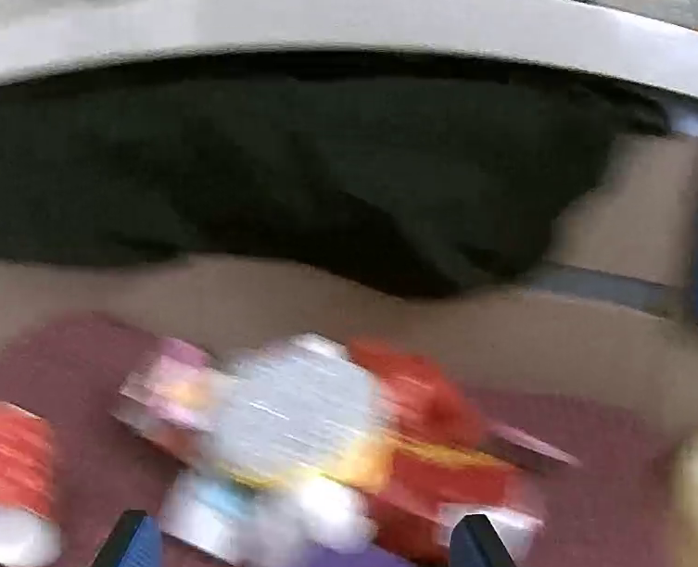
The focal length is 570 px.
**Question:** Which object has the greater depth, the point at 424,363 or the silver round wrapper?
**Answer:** The point at 424,363.

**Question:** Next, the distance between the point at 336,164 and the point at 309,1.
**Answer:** 13.2 cm.

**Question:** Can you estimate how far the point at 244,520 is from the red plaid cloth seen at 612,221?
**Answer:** Red plaid cloth not found.

